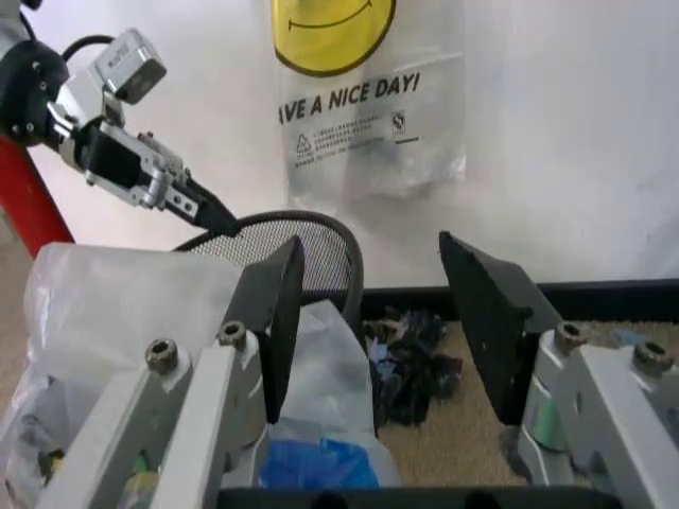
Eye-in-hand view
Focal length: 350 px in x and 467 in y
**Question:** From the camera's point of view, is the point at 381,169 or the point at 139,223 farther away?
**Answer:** the point at 139,223

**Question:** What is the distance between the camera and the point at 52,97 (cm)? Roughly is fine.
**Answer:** 28 cm

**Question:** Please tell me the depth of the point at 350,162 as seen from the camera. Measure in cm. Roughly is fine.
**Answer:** 44 cm

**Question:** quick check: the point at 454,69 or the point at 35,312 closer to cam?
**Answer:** the point at 35,312

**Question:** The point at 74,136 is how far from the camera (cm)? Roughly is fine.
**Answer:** 28 cm

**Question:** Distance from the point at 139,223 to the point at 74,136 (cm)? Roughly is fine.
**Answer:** 49 cm

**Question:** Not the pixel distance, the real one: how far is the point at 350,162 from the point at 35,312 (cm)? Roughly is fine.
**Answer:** 33 cm

